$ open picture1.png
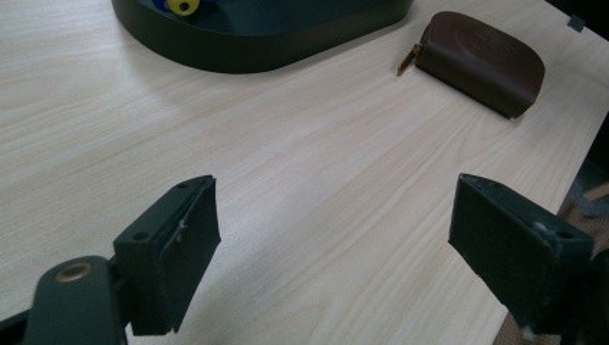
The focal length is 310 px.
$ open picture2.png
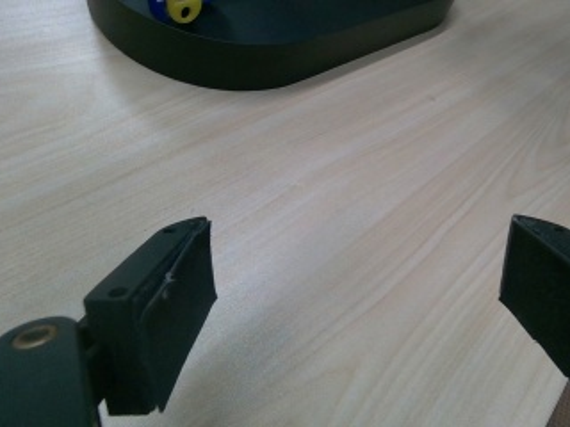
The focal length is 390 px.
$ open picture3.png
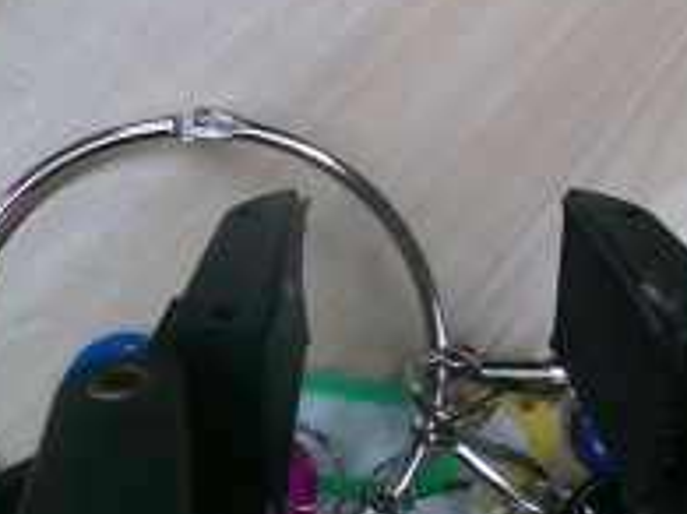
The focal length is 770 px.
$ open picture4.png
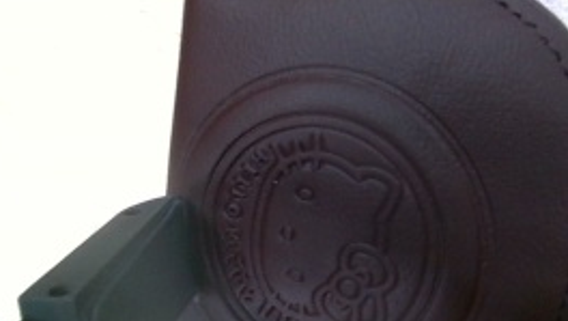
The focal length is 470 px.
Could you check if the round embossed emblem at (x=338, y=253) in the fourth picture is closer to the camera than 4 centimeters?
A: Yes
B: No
B: No
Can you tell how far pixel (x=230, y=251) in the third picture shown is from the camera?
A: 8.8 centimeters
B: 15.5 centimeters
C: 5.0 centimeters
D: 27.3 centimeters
A: 8.8 centimeters
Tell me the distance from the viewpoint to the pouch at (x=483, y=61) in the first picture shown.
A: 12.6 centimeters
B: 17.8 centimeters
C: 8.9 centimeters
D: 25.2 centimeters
D: 25.2 centimeters
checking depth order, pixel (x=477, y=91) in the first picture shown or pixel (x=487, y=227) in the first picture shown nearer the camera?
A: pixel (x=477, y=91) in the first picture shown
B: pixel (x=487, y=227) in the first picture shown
B: pixel (x=487, y=227) in the first picture shown
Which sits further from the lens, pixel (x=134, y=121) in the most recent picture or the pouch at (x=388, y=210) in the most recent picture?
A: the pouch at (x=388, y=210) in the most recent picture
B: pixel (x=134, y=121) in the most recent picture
B: pixel (x=134, y=121) in the most recent picture
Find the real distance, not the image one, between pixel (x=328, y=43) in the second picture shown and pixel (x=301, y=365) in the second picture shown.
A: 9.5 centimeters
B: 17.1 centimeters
B: 17.1 centimeters
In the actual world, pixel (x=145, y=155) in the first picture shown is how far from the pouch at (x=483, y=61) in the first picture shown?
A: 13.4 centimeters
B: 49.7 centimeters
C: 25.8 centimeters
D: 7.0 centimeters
C: 25.8 centimeters
